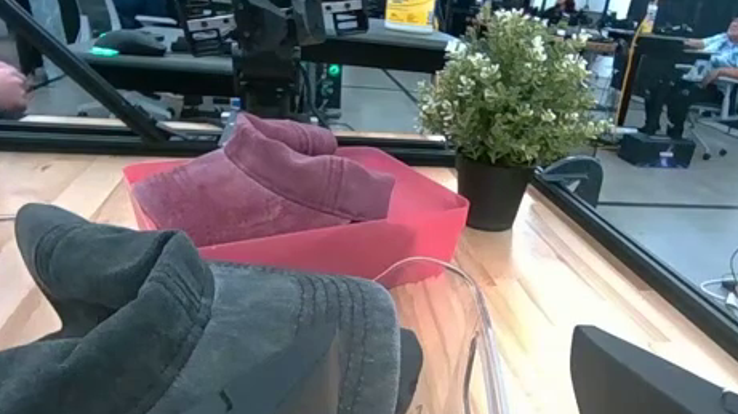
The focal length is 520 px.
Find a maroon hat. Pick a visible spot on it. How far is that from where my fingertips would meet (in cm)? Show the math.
Where the fingertips would meet: pixel (462, 348), depth: about 10.9 cm
Maroon hat: pixel (253, 191), depth: about 39.0 cm
Ahead = object depth - fingertip depth = 39.0 - 10.9 = 28.1 cm
Right of the fingertips: about -13.0 cm
Down from the fingertips: about -7.1 cm
Total distance = sqrt(ahead^2 + right^2 + down^2) = sqrt(28.1^2 + (-13.0)^2 + (-7.1)^2) = 31.8 cm
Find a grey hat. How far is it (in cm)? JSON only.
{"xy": [176, 320], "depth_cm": 17.8}
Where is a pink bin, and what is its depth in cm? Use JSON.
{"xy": [357, 248], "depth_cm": 40.1}
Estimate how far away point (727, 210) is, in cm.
358.0
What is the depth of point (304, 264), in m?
0.382
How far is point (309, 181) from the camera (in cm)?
39.8
